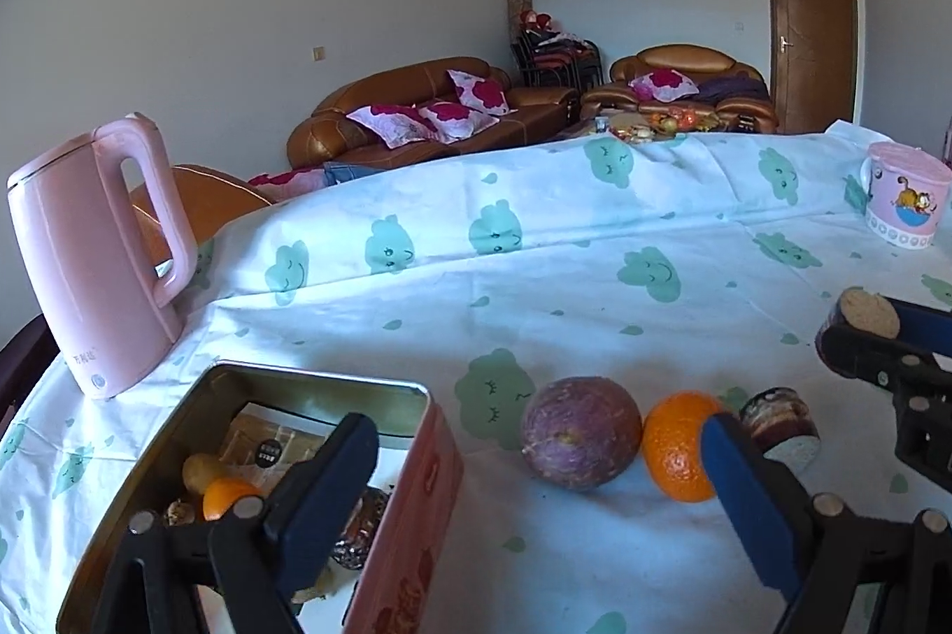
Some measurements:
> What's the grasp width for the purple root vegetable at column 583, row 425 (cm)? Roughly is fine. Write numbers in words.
five centimetres
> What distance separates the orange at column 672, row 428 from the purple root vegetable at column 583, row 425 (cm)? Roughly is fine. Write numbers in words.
three centimetres
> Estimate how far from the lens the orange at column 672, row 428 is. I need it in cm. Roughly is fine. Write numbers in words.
fifteen centimetres
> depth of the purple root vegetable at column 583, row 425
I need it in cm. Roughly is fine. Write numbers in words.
fifteen centimetres
